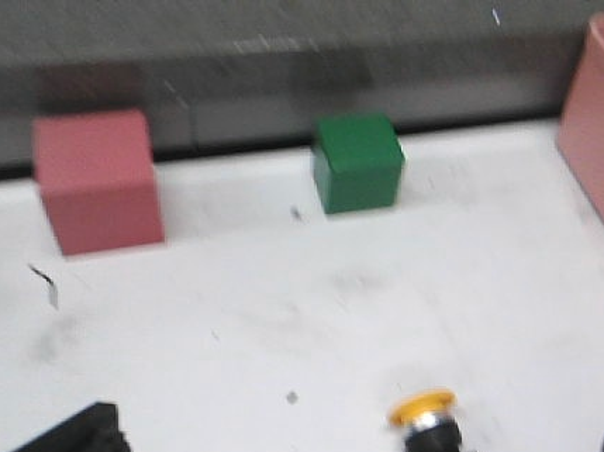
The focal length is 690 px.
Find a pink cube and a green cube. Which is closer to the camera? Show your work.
Pink cube: at (95, 179), depth ~ 37.5 cm
Green cube: at (358, 155), depth ~ 42.6 cm
Compare the depths: 37.5 < 42.6
Answer: pink cube
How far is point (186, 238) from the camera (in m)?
0.433
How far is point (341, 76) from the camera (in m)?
0.442
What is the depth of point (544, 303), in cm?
43.8
